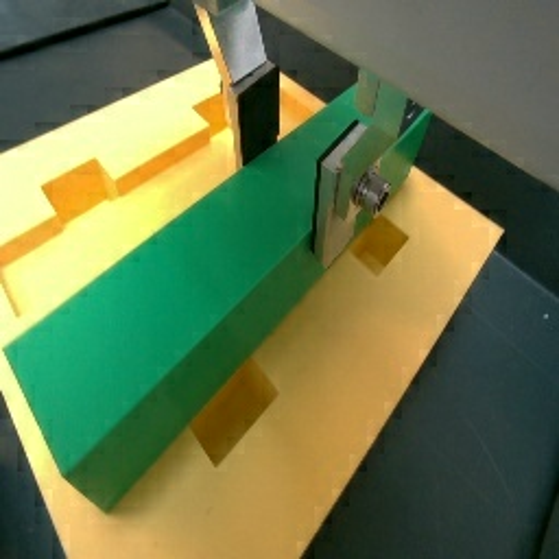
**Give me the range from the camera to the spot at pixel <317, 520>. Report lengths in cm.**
Looks like 11.4cm.

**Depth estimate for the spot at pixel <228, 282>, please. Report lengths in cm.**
Maybe 11.3cm.

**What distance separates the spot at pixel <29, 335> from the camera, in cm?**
That's 9.6cm.

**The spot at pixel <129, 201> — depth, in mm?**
The spot at pixel <129, 201> sits about 201mm away.

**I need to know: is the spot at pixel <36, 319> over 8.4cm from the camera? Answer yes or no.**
yes

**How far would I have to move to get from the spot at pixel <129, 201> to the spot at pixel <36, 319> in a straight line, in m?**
~0.074m

